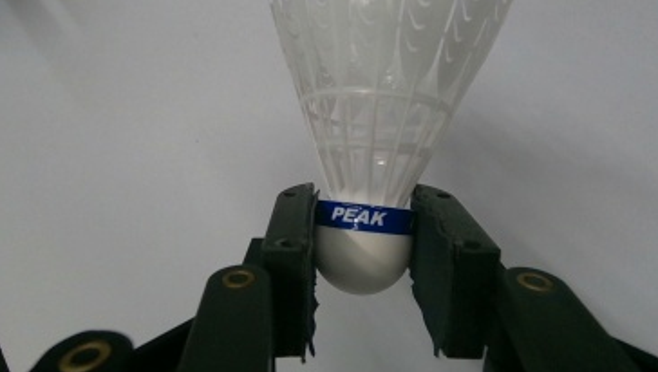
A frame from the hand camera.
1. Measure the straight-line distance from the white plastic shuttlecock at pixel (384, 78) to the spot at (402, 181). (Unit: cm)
Approx. 2.1 centimeters
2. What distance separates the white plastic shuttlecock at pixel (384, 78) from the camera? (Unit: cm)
Approx. 6.9 centimeters
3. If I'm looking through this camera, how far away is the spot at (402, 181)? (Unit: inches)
Approx. 3.1 inches
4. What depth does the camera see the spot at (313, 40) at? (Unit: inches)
Approx. 2.8 inches
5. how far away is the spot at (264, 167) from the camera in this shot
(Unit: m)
Approx. 0.192 meters
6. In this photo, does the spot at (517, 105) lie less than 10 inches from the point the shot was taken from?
Yes
